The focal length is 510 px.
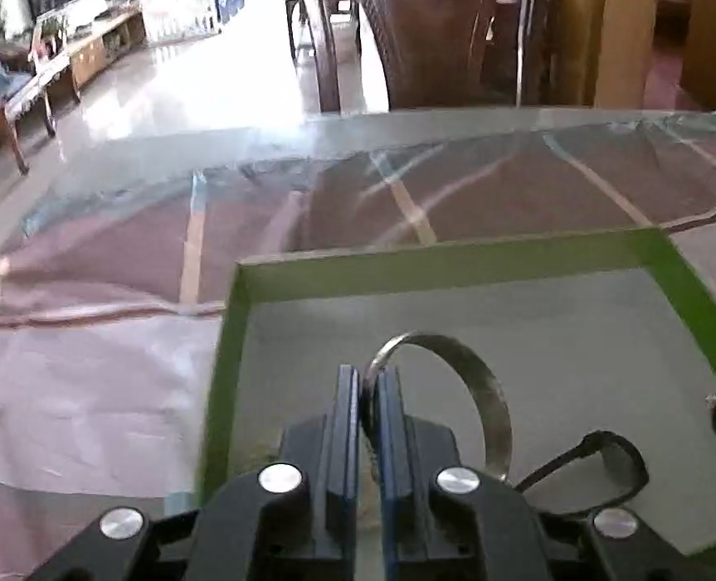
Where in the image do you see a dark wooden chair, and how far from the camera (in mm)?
(430,23), 814 mm

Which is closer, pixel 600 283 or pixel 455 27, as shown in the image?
pixel 600 283

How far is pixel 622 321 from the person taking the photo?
32.2 cm

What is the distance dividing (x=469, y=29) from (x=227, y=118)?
2.060 meters

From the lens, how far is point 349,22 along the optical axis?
323.8 centimetres

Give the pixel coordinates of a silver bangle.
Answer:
(483, 380)

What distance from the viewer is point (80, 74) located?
315.9 centimetres

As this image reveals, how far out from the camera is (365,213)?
0.454 meters

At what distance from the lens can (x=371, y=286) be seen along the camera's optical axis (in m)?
0.311

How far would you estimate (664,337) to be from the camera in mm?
293

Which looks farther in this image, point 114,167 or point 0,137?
point 0,137

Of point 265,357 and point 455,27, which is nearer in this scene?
point 265,357

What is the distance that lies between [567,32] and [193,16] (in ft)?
11.517

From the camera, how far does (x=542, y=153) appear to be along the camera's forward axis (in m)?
0.521

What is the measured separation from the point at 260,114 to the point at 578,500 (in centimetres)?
267.6

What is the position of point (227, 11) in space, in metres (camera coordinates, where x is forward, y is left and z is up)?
(4.325, 1.287, 2.698)

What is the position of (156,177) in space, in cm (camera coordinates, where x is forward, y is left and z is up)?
(52.9, 22.6, 12.3)

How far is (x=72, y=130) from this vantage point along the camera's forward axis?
271.2 cm

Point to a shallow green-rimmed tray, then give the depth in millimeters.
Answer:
(446, 251), 298 millimeters

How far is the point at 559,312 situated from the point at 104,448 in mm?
310
